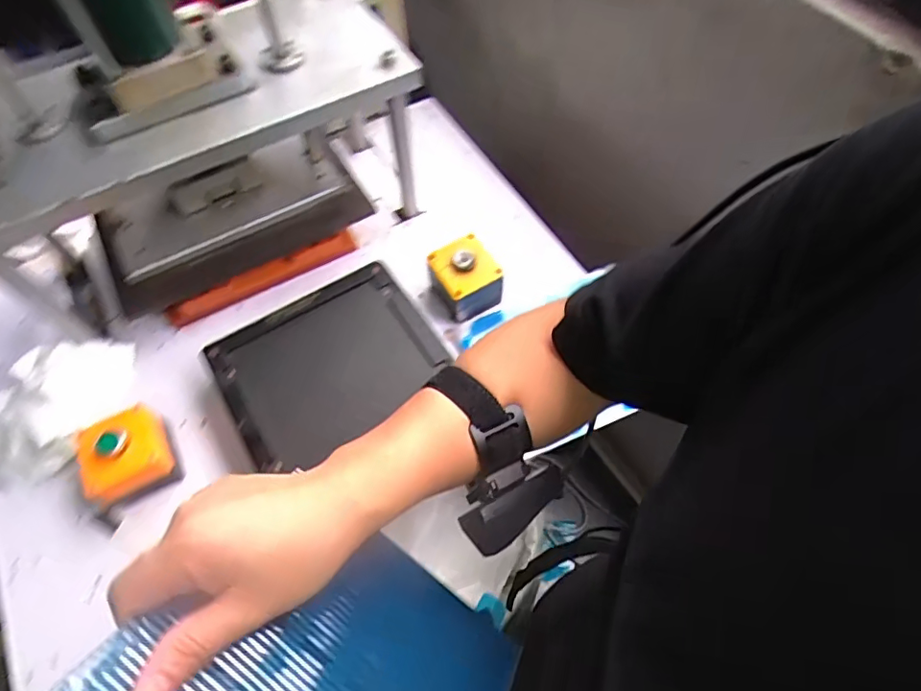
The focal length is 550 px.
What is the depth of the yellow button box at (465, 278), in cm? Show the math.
Opposite edges: (447, 243), (484, 312)
Physical span ≈ 9.8 cm
Apparent span = √((484 − 447)² + (312 − 243)²) = 78 px
Distance = focal length × physical span / apparent span = 550 × 9.8 / 78 = 69.1 cm
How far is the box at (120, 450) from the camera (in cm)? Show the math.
Opposite edges: (77, 474), (170, 435)
Physical span ≈ 10.6 cm
Apparent span = √((170 − 77)² + (474 − 435)²) = 101 px
Distance = focal length × physical span / apparent span = 550 × 10.6 / 101 = 57.7 cm
